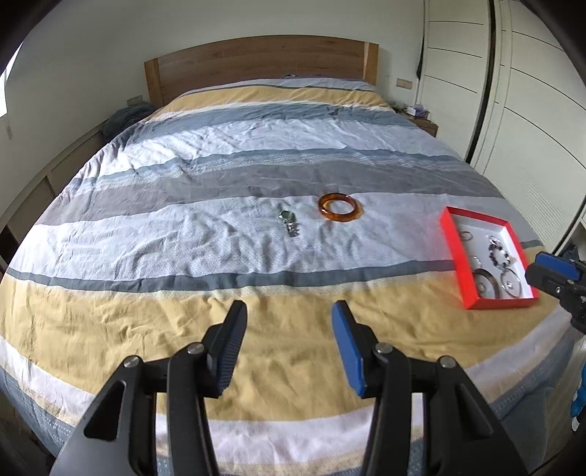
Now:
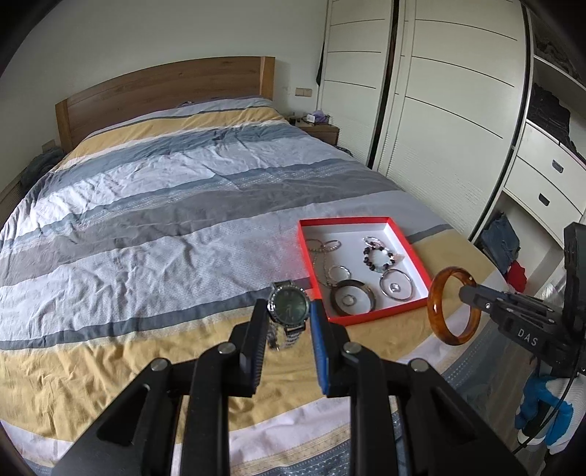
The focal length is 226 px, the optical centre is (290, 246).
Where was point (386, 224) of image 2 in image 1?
[504, 228]
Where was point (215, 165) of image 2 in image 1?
[342, 138]
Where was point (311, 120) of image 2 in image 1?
[412, 113]
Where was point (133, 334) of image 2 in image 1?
[285, 288]
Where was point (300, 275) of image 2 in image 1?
[446, 256]
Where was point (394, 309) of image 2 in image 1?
[513, 301]
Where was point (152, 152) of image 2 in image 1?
[266, 115]
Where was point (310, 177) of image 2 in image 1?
[434, 168]
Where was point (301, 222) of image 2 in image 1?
[448, 208]
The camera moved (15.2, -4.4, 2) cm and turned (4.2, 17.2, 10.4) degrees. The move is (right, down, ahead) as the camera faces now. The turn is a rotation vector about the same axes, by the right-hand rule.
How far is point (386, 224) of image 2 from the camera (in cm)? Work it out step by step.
Same point in image 1: (504, 228)
Lens distortion: too large to triangulate
Estimated depth ≈ 46.0 cm
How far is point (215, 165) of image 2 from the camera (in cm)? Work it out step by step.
Same point in image 1: (342, 138)
Lens distortion: too large to triangulate
Estimated depth ≈ 69.5 cm
